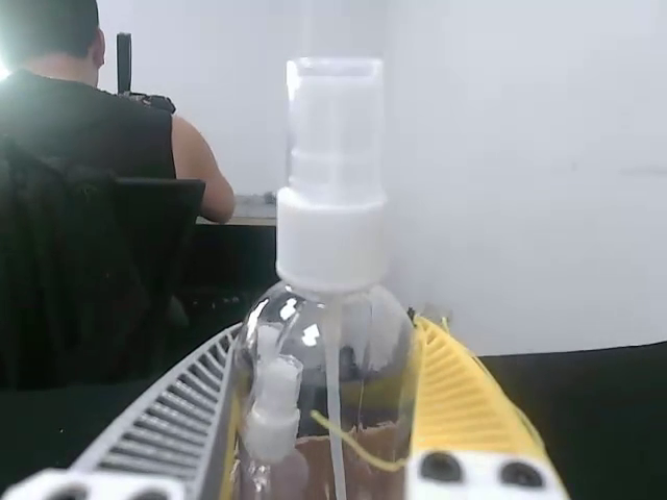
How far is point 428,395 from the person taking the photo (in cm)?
9.8

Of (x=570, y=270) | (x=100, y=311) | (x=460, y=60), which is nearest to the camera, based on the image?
(x=100, y=311)

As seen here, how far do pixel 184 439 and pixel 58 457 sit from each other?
307 mm

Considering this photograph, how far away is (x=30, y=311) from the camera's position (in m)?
0.580

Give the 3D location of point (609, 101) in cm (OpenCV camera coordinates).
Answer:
(45.0, -22.3, 74.0)

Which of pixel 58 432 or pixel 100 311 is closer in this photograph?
pixel 58 432

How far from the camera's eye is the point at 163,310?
705 mm

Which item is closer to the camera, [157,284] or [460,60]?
[157,284]

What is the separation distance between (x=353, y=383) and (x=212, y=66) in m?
1.849

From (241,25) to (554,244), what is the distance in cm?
139.1

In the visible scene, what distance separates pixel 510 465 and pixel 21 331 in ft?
2.123

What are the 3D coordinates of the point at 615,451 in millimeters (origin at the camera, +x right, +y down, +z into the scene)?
(239, 168, 383)

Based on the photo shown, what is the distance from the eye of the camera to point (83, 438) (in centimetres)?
34.6

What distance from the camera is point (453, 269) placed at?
1.125 meters

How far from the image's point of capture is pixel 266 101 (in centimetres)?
173.5

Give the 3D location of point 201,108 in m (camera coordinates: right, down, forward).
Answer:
(-0.452, -0.510, 1.782)

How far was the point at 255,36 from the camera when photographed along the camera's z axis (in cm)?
172.5

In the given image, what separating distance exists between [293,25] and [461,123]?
2.897ft

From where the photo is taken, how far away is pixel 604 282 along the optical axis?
74.4cm

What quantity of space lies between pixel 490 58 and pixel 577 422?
0.818 metres

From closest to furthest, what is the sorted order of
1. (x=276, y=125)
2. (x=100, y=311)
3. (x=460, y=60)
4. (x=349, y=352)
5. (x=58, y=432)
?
(x=349, y=352), (x=58, y=432), (x=100, y=311), (x=460, y=60), (x=276, y=125)

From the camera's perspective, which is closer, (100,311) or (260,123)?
(100,311)

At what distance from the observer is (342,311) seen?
101 mm
